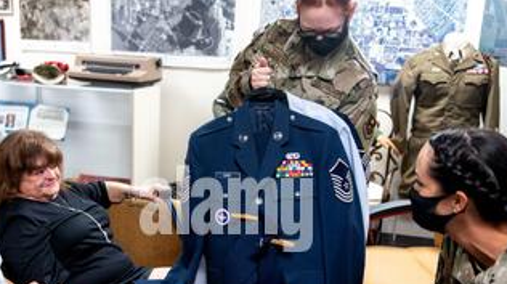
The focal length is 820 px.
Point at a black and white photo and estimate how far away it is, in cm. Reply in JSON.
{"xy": [55, 10], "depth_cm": 408.9}
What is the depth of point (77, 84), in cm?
378.8
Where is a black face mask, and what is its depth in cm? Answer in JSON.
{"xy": [324, 40], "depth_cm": 246.6}
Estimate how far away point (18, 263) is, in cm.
206.3
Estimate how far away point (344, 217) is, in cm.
209.1
